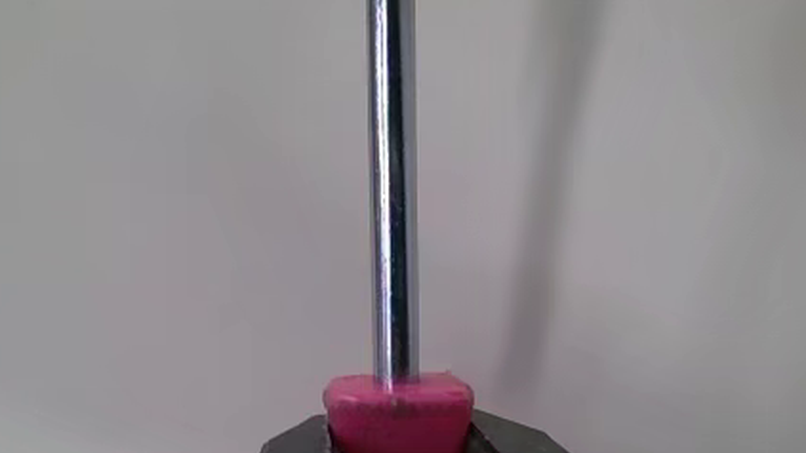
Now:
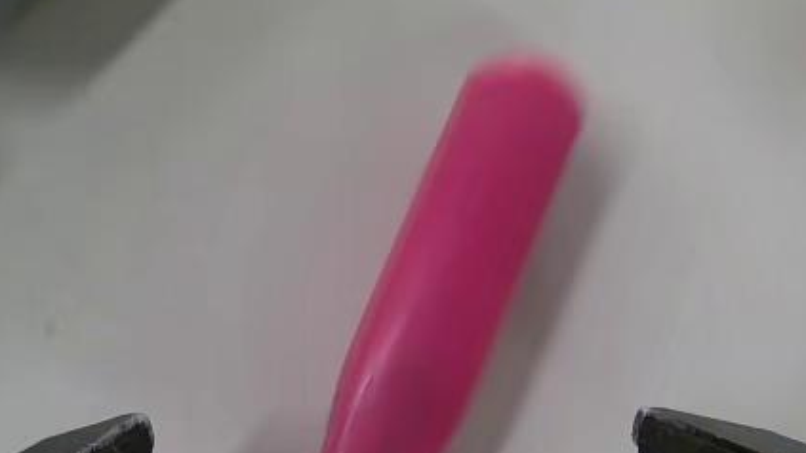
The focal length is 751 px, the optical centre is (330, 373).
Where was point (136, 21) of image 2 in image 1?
out of view
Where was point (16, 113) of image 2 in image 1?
out of view
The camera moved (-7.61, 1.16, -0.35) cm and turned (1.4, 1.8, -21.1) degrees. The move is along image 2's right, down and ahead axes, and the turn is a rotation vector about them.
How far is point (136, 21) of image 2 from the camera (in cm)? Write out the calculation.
In image 1: out of view, so can't triangulate
Depth ≈ 12.4 cm
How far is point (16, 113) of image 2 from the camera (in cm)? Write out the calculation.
In image 1: out of view, so can't triangulate
Depth ≈ 12.0 cm
